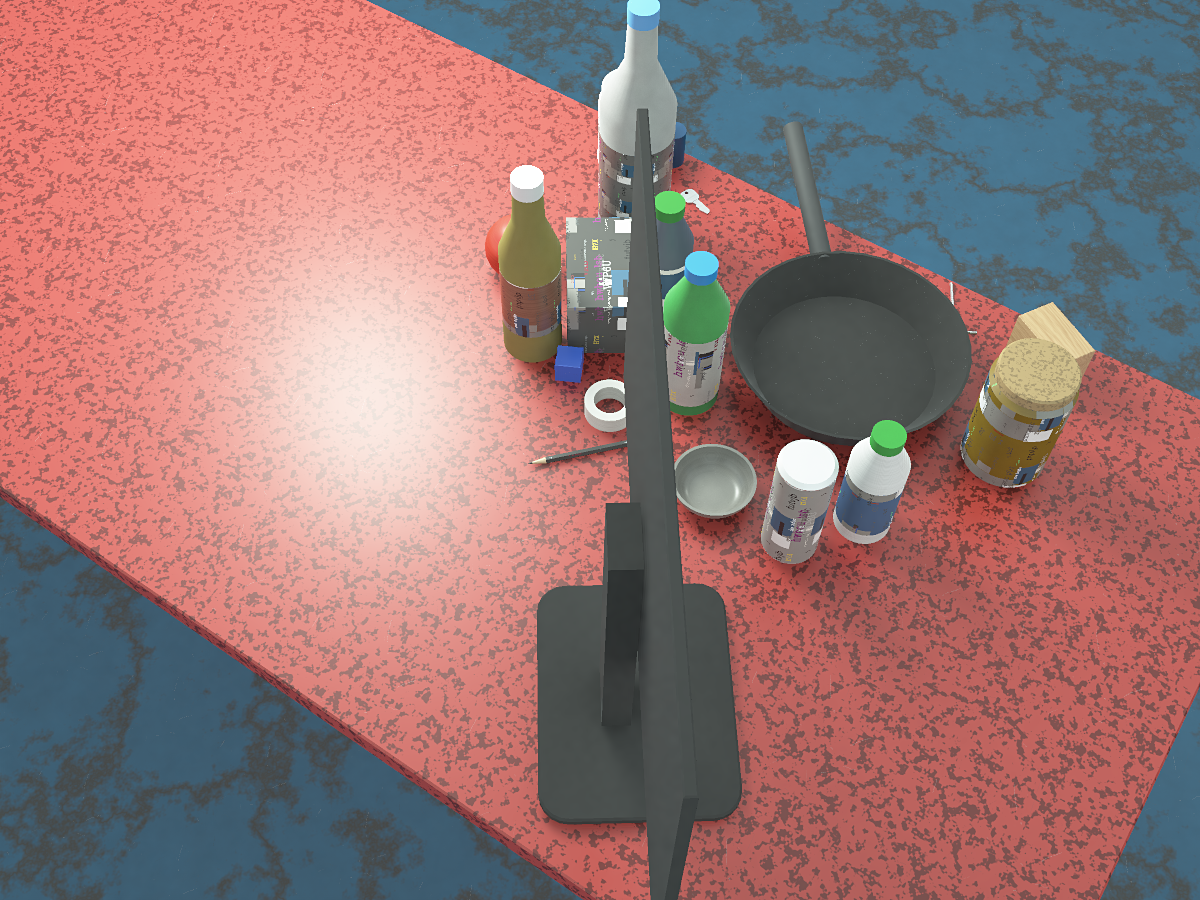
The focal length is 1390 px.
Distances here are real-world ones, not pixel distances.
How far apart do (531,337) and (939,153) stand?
1618 mm

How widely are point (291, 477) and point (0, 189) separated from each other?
52.8cm

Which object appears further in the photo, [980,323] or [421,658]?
[980,323]

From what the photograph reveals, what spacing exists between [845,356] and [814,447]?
25.0 cm

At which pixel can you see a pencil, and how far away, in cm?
[581, 452], 134.9 cm

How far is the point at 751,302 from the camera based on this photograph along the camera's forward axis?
142.5cm

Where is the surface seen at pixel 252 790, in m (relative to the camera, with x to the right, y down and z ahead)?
(-0.497, 0.487, 1.992)

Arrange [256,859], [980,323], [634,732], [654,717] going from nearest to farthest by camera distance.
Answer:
1. [654,717]
2. [634,732]
3. [980,323]
4. [256,859]

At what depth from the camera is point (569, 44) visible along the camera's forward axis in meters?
2.911

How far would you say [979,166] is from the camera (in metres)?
2.727

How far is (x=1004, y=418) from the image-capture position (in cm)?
126.1

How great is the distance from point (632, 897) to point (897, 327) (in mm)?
654

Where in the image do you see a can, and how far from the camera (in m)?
[799, 500], 1.197 m

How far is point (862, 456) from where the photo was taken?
1224 mm

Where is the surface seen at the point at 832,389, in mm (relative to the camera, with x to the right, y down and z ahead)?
(234, -61, 1401)

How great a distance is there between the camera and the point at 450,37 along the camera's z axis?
2.917m

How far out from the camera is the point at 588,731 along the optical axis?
3.885ft

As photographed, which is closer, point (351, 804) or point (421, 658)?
point (421, 658)

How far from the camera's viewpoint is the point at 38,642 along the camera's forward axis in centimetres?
211.7
